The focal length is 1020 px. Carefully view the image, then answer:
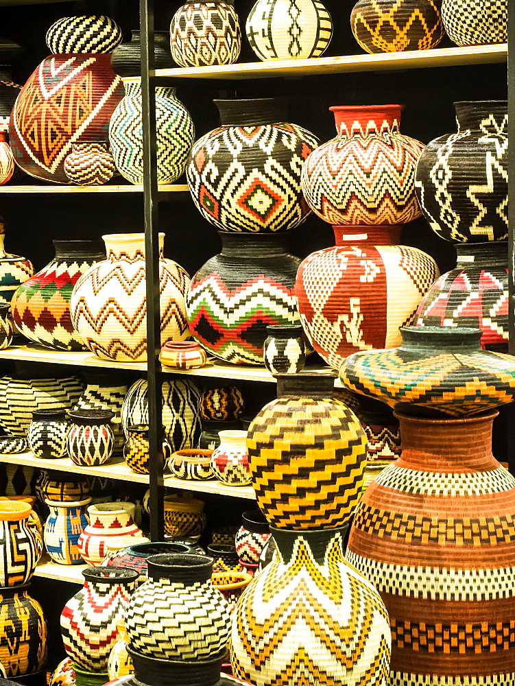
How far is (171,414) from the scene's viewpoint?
3.21m

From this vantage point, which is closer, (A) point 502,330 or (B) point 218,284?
(A) point 502,330

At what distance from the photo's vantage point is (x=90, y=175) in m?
3.34

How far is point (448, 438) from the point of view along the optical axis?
1.69 meters

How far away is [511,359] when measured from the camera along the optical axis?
1.71m

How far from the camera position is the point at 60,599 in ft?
12.3

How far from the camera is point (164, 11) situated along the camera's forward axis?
11.3 feet

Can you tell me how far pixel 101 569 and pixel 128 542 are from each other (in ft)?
2.20

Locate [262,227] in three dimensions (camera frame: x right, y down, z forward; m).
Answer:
(0.01, -0.33, 2.88)

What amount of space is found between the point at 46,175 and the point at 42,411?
81 cm

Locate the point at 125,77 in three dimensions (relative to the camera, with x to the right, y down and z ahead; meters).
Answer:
(-0.41, -0.83, 3.20)

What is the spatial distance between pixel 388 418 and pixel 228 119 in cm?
95

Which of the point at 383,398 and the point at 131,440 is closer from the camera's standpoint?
the point at 383,398

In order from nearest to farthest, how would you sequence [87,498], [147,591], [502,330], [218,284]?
[147,591] < [502,330] < [218,284] < [87,498]

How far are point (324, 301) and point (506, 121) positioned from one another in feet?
2.01

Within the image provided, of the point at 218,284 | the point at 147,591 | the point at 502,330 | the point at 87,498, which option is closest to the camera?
the point at 147,591

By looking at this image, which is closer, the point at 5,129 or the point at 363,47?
the point at 363,47

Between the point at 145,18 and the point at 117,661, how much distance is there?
1.74 m

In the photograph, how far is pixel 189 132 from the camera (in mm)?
3166

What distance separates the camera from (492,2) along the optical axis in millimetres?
2355

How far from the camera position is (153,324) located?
9.84 ft

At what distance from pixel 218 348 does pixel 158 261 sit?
0.31 m

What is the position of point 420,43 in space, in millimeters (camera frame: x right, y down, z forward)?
(406, -748, 2561)
